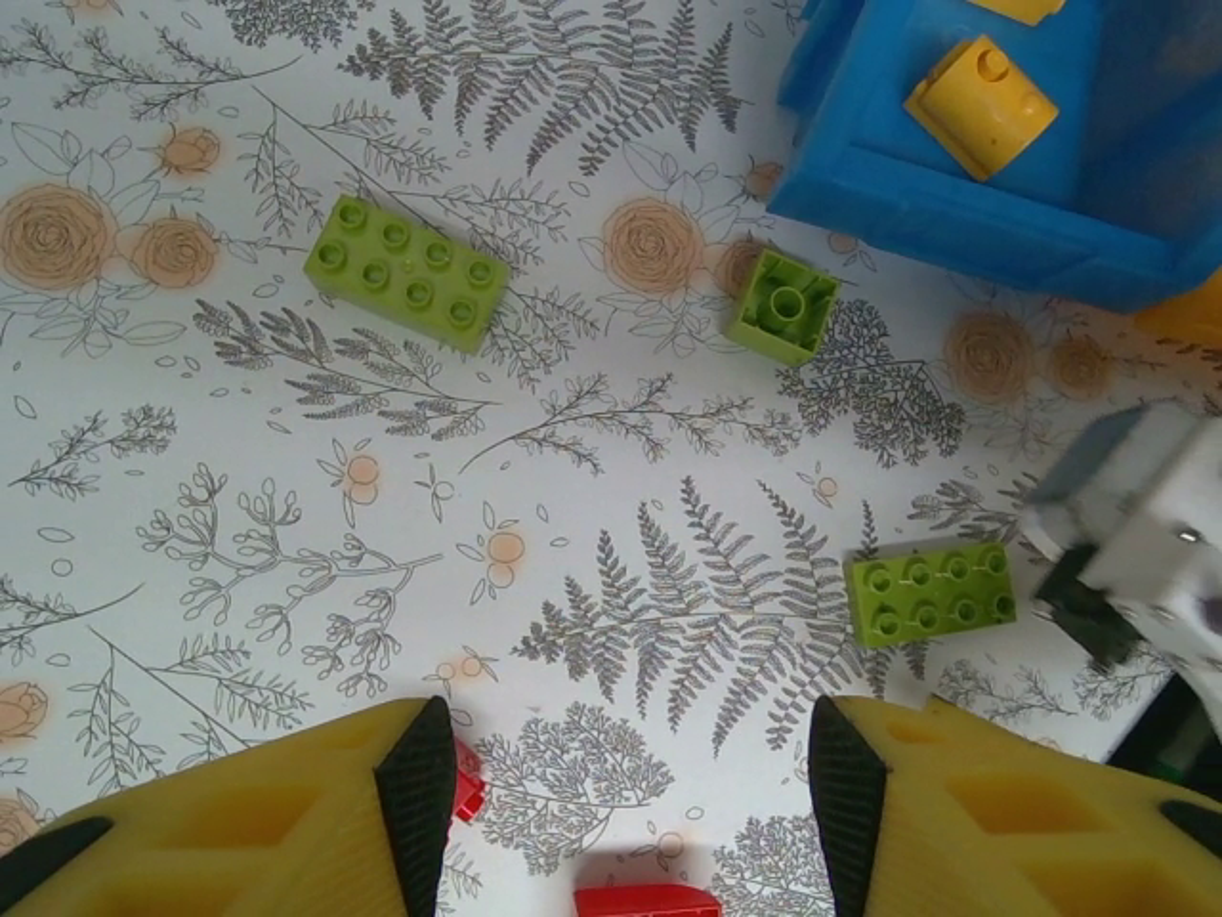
To line the long green brick near (403, 272) up vertically with the yellow brick near (980, 106) in the picture, must the long green brick near (403, 272) slide to the left?
no
Spin the picture half a turn in its own plane. Which side of the small square green brick near (783, 306) is the yellow brick near (980, 106) on then, left or right?
left
A person faces the camera. To push the small square green brick near (783, 306) toward the long green brick near (403, 272), which way should they slide it, their left or right?
right
